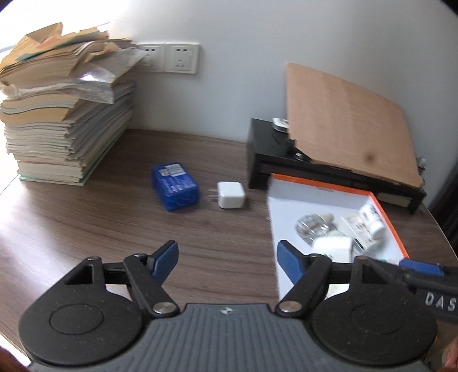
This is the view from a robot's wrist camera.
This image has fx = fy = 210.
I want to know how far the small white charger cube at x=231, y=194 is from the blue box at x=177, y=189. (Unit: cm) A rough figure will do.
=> 9
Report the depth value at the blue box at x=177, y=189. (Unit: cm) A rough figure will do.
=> 32
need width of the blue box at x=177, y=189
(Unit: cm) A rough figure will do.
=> 7
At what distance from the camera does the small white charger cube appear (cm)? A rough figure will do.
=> 34
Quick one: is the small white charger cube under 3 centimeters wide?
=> no
